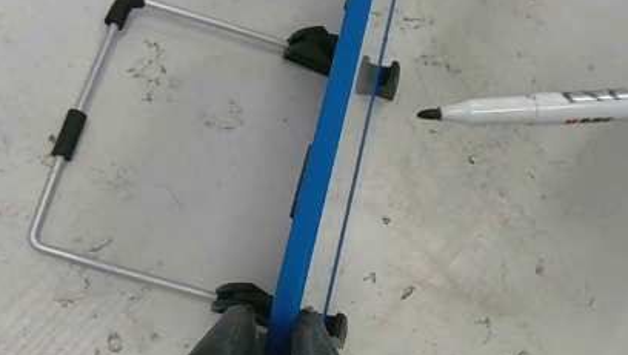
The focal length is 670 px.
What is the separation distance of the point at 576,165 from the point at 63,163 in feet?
1.080

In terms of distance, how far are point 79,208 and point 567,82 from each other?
34.3cm

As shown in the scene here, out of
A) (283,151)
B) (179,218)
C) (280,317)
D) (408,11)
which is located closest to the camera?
(280,317)

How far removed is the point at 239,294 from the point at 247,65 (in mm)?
140

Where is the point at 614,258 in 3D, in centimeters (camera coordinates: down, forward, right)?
(5.5, 44.5, 20.1)

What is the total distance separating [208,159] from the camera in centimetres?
37.2

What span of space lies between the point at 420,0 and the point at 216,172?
19.5 centimetres

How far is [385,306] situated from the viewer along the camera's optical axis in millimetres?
376

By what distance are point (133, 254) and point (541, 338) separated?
9.79 inches

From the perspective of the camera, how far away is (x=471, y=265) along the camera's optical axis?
405 mm

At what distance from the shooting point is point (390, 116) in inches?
16.60

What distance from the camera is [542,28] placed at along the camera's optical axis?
0.493 meters

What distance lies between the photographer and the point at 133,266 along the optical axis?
337mm

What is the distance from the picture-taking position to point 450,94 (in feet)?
1.458

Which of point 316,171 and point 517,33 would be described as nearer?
point 316,171

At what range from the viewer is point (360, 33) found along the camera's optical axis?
16.2 cm

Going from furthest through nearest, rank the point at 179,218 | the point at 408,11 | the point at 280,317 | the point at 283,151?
the point at 408,11 > the point at 283,151 > the point at 179,218 > the point at 280,317

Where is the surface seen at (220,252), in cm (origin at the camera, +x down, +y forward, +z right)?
(4.1, 35.5, -5.0)

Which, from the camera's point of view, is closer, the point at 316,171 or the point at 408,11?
the point at 316,171

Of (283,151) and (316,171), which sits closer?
(316,171)

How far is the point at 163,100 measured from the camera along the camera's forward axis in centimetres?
37.5

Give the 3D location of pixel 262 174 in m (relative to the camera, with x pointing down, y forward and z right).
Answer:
(-0.001, 0.380, -0.029)

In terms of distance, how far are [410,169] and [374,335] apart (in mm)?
107
